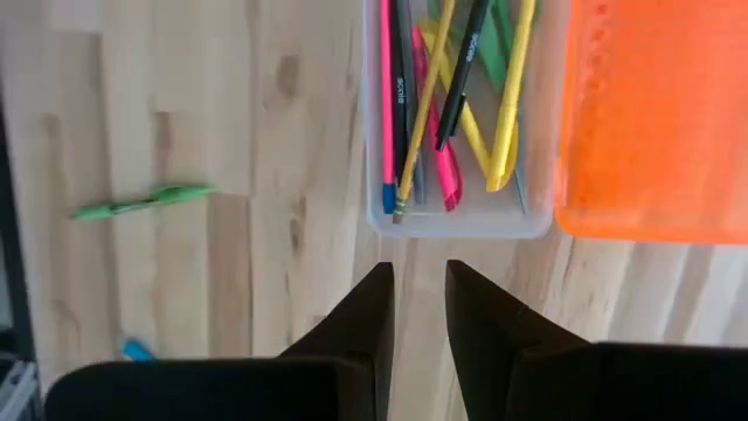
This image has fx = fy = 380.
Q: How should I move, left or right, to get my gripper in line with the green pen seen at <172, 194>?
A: left
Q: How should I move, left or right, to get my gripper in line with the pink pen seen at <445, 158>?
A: right
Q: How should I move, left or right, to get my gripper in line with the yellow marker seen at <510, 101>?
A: right
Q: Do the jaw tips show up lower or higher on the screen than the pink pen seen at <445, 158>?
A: lower
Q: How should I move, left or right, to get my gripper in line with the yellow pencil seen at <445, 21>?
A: right
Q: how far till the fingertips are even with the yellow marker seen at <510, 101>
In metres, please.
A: about 0.190 metres
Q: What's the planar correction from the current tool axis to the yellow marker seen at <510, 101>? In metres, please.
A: right by 0.082 metres, up by 0.034 metres
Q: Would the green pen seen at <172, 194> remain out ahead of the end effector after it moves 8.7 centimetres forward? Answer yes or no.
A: yes
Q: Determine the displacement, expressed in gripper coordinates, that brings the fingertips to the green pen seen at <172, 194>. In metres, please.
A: left by 0.192 metres, down by 0.044 metres, forward by 0.212 metres
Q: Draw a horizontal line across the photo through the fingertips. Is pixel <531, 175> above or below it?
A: above
